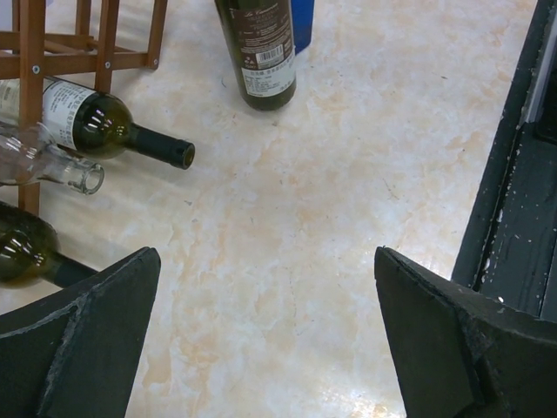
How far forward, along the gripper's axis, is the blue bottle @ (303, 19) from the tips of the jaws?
0.44 m

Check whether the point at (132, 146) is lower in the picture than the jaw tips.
nope

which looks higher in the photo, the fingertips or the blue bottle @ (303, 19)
the blue bottle @ (303, 19)

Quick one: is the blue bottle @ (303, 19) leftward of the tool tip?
nope

